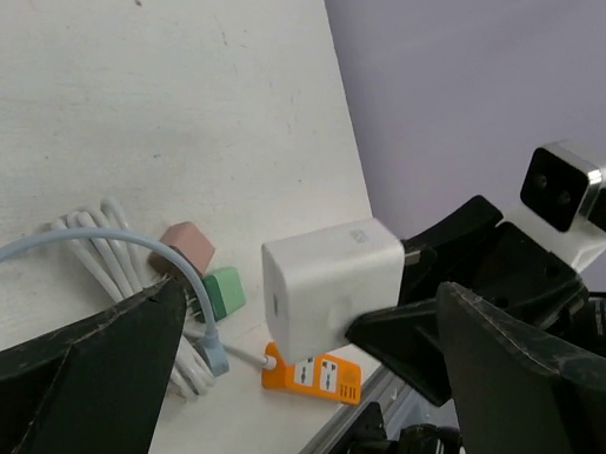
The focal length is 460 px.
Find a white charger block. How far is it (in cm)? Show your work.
Pixel: (332, 275)
Opposite edges: (266, 306), (401, 273)
Span in the image = √((401 − 266)² + (306 − 273)²) = 139 px
True span ≈ 6.1 cm
Depth = focal length × true span / span in the image = 460 × 6.1 / 139 = 20.2 cm
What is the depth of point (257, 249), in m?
0.51
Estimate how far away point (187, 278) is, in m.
0.34
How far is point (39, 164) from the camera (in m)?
0.32
